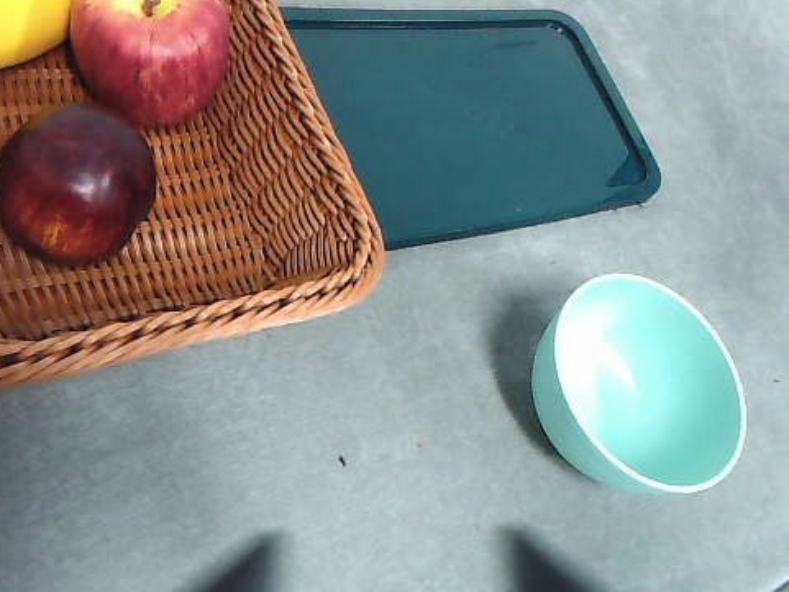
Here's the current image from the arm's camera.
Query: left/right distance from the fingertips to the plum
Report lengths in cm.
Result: left: 12.7
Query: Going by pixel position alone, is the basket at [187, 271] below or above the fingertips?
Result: above
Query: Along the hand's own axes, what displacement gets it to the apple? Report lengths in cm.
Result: left: 10.4 / up: 8.9 / forward: 24.5
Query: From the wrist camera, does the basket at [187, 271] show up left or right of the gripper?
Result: left
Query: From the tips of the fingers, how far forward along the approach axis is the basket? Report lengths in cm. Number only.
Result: 24.7
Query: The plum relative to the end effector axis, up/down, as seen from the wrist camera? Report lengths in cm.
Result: up: 3.7
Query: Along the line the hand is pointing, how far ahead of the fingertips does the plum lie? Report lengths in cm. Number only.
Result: 19.4
